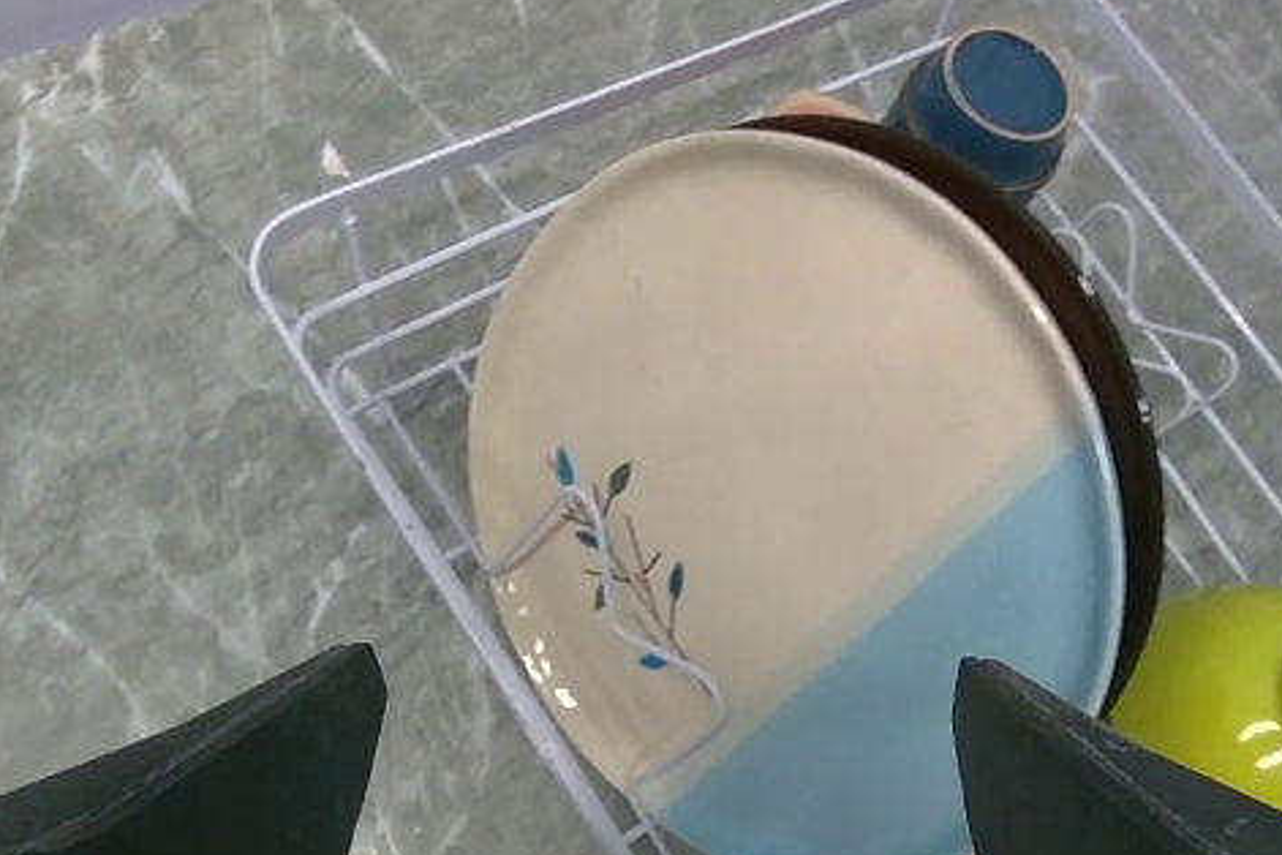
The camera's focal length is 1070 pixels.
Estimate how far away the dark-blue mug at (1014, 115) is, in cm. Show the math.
True size ≈ 5.8 cm
Edge pixels: (923, 60), (1065, 146)
Apparent size = √((1065 - 923)² + (146 - 60)²) = 166 px
Depth = focal length × true size / apparent size = 1070 × 5.8 / 166 = 37.4 cm
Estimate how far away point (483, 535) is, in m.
0.35
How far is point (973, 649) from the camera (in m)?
0.26
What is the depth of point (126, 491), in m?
0.36
